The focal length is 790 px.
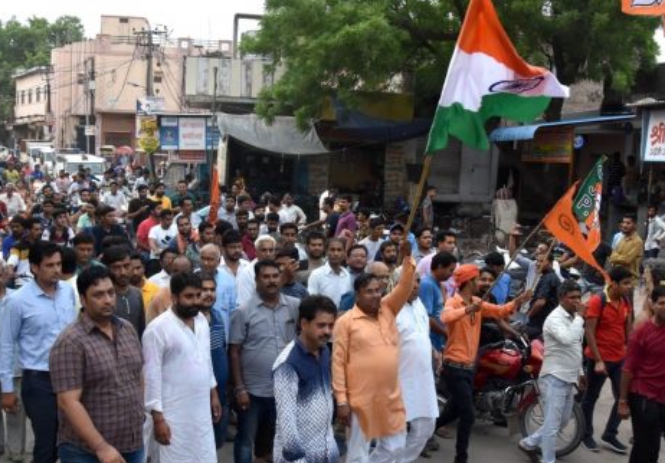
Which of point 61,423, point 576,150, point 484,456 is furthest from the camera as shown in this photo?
point 576,150

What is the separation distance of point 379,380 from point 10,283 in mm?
4641

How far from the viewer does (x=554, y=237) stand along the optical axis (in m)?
6.39

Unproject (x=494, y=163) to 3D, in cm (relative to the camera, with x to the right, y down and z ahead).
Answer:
(423, -179, 2102)

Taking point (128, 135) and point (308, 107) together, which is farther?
point (128, 135)

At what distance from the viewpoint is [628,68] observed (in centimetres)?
1591

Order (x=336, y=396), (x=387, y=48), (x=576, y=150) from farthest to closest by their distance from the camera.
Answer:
1. (x=576, y=150)
2. (x=387, y=48)
3. (x=336, y=396)

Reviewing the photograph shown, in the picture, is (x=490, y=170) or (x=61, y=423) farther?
(x=490, y=170)

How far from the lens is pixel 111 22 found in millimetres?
55901

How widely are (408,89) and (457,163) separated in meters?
2.40

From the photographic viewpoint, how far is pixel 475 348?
600cm

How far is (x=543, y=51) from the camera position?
16739 millimetres

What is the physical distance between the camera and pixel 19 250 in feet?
26.5

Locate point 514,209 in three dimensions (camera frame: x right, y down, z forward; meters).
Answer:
(3.78, -0.46, 16.71)

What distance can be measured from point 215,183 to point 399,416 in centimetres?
632

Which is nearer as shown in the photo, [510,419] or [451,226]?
[510,419]

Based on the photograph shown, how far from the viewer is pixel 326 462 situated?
157 inches

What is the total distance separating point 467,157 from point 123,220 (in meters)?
10.5

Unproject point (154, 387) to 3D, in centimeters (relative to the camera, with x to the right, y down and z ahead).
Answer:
(-95, 84, 420)

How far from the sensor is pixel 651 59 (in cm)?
1672

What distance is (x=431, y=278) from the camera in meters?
6.23

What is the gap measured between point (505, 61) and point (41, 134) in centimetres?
6663

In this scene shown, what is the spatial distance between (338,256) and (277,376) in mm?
2897
